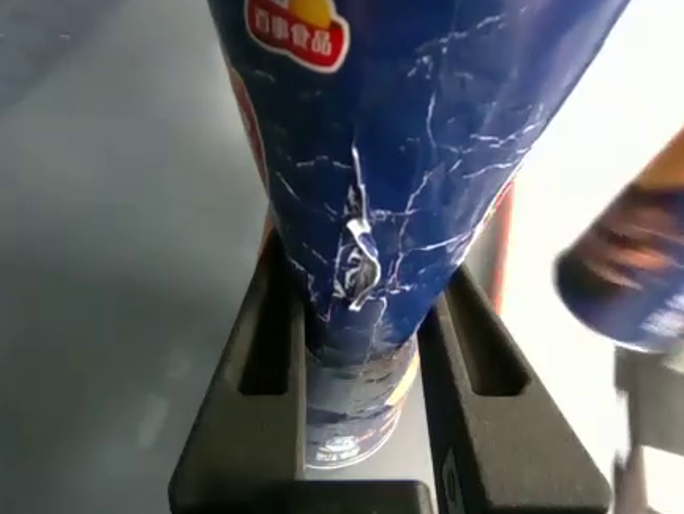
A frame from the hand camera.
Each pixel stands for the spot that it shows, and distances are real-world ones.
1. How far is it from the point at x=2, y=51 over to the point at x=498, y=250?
302 mm
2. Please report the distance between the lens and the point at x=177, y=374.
226 mm
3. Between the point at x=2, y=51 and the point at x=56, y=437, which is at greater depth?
the point at x=2, y=51
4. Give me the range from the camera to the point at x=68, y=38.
328 mm
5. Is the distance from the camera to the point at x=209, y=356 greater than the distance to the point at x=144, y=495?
yes
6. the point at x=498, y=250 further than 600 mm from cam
no
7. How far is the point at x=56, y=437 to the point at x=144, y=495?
43 mm
